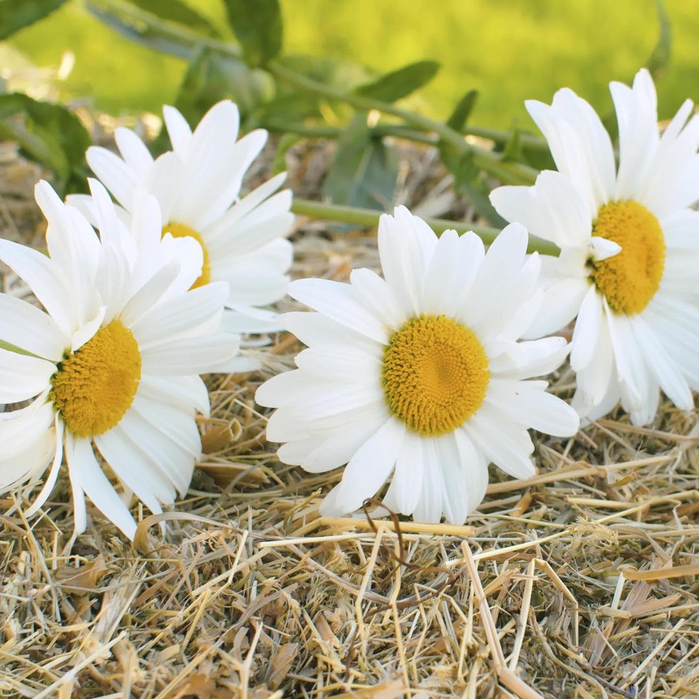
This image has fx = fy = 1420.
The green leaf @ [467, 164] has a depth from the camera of 41 centimeters.
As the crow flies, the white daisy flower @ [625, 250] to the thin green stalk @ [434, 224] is 5 centimeters.
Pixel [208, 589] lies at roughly 30 centimeters from the camera.
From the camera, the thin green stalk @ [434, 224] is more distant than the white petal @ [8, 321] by 7 centimeters.
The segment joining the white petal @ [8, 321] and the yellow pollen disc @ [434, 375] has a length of 9 centimeters.
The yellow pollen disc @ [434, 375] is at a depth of 31 centimeters.
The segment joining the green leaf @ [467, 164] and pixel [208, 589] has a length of 16 centimeters.
